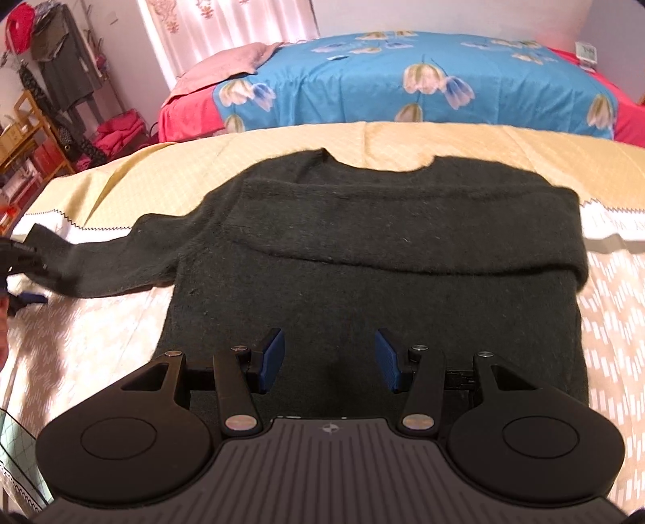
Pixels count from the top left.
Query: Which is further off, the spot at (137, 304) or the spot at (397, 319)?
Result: the spot at (137, 304)
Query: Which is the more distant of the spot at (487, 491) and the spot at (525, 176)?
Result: the spot at (525, 176)
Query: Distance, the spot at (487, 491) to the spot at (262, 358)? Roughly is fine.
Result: 8 cm
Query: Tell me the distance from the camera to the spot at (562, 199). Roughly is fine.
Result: 24 cm
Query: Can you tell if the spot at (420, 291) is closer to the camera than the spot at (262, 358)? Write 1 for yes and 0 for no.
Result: 0
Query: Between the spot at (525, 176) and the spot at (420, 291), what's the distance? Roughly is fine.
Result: 20 cm
